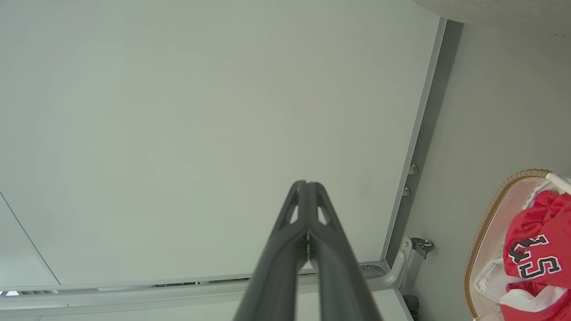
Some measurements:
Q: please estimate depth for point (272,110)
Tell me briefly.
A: Approximately 71.9 cm.
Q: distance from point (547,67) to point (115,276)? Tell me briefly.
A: Looks like 129.6 cm.
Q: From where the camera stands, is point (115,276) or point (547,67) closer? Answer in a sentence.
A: Point (547,67) is closer.
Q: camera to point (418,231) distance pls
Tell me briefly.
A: 87.9 cm, roughly.
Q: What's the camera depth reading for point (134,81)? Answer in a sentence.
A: It's roughly 64.6 cm from the lens.
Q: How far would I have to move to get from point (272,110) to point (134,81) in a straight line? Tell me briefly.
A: Close to 32.5 cm.
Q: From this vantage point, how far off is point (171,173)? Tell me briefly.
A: Estimated at 75.9 cm.
